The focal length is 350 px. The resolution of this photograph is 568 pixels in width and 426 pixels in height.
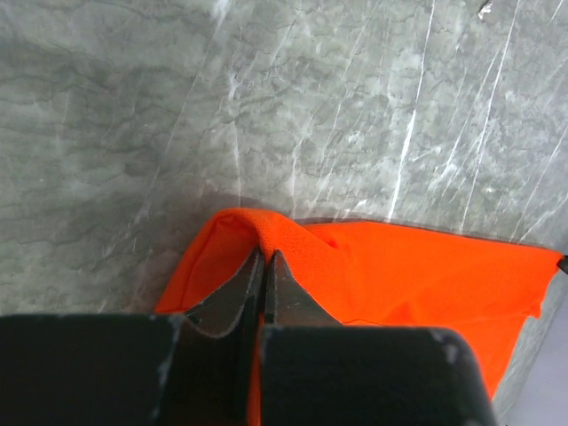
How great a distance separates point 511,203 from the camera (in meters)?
0.36

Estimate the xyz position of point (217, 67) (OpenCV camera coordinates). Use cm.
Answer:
(-2.7, -6.1, 14.2)

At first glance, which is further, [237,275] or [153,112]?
[153,112]

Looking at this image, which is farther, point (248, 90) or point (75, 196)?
point (248, 90)

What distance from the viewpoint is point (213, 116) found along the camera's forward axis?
0.485ft

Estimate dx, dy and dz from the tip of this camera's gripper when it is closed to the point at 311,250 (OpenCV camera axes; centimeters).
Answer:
(2.1, 0.1, 3.7)

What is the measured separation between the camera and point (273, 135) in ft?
0.55

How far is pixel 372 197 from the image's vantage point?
0.741 feet

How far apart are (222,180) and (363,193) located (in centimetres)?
9.9

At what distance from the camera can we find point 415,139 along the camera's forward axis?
233mm

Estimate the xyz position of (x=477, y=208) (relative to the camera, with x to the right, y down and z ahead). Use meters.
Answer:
(0.181, -0.007, 0.319)

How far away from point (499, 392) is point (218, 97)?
71.3cm

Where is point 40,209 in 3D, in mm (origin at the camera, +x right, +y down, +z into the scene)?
(-86, -2, 122)

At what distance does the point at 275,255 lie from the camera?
0.441ft

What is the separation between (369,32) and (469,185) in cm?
17.7

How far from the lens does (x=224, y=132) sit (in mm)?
153

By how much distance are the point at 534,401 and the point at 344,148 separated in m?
0.84

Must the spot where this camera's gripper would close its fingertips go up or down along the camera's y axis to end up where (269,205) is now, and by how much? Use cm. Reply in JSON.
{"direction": "up", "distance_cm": 2.3}

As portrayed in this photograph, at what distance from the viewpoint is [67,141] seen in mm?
120

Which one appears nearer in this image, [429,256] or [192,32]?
[192,32]

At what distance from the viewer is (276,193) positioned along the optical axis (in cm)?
18.0

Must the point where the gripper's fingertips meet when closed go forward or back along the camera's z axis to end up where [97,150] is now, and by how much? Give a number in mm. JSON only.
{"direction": "back", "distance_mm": 23}

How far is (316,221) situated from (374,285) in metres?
0.08

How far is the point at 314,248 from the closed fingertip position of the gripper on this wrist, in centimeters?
4.5

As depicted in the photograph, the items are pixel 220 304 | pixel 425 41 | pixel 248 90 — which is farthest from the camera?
pixel 425 41

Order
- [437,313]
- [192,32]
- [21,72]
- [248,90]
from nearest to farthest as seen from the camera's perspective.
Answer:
[21,72] → [192,32] → [248,90] → [437,313]

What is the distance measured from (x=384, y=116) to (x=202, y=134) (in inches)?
4.55
